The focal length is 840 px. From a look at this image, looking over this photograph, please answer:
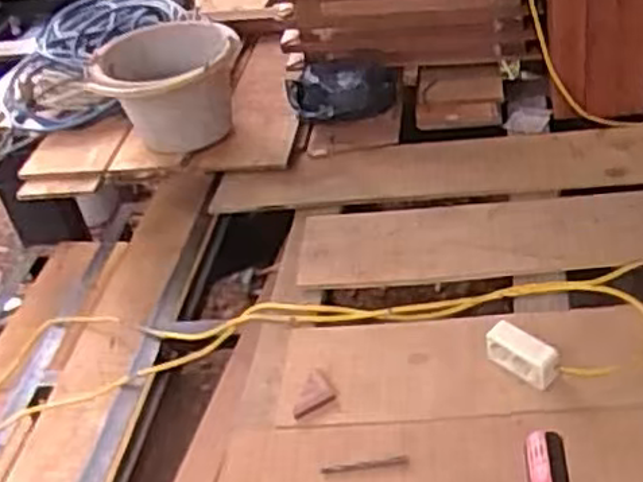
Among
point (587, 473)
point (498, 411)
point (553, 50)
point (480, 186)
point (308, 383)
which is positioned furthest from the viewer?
point (553, 50)

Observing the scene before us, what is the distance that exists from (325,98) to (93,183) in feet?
1.606

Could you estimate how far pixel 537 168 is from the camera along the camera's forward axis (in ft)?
5.238

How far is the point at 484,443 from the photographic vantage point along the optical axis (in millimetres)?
1138

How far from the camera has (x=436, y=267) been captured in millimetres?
1411

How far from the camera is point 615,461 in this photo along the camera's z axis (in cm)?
106.6

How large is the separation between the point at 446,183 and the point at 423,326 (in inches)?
15.54

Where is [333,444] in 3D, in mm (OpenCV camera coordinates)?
(21, 278, 1195)

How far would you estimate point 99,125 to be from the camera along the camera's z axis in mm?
1872

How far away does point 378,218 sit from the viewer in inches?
61.28

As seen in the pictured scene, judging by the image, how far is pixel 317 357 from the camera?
1.325 metres

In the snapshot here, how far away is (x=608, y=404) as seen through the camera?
3.730 ft

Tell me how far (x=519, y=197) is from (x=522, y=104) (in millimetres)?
362

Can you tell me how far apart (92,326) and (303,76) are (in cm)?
66.5

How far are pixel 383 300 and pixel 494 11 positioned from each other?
72.5 cm

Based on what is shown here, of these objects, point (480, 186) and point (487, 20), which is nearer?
point (480, 186)

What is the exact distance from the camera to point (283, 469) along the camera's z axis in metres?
1.190

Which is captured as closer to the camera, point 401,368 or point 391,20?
point 401,368

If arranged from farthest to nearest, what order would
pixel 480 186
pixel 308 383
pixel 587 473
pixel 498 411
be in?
pixel 480 186
pixel 308 383
pixel 498 411
pixel 587 473

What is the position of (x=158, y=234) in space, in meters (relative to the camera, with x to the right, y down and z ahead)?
(-0.372, -0.018, 2.072)

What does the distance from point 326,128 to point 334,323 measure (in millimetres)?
550

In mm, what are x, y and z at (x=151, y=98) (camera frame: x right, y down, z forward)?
(-308, -265, 1615)
